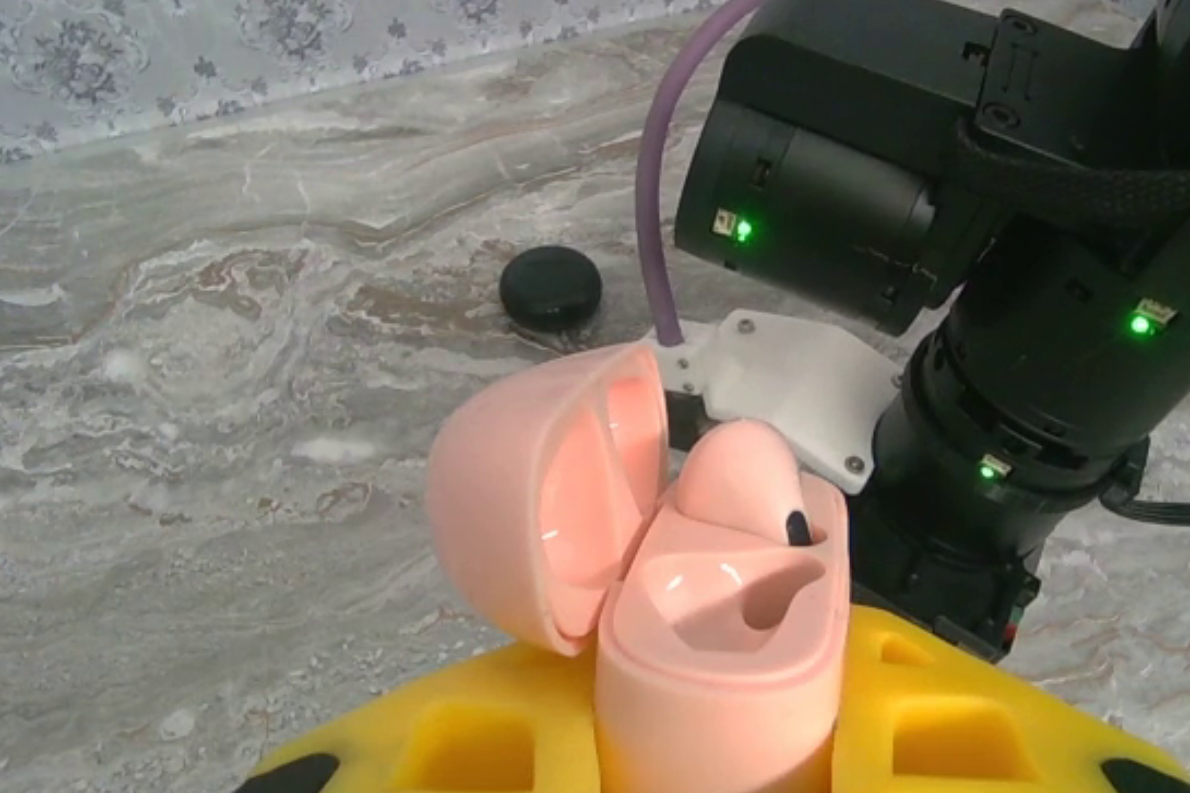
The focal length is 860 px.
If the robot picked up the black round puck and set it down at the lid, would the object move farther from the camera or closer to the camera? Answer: Closer.
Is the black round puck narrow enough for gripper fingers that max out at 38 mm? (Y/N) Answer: N.
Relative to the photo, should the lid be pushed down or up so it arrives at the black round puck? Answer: Up.
